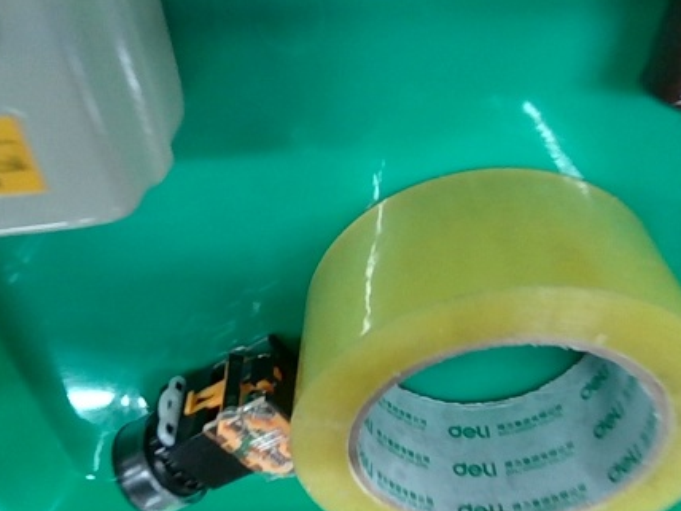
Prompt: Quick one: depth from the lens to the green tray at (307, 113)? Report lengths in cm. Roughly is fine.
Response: Approximately 15 centimetres.

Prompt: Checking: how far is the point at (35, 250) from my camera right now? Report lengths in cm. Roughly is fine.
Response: Maybe 18 centimetres.

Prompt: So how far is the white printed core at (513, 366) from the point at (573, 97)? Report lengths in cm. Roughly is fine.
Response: Looks like 9 centimetres.

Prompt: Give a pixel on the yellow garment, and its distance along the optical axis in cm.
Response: No yellow garment in view, so I can't say.

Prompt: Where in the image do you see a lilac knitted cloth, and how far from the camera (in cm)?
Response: I can't answer that: there isn't a lilac knitted cloth in the photo.

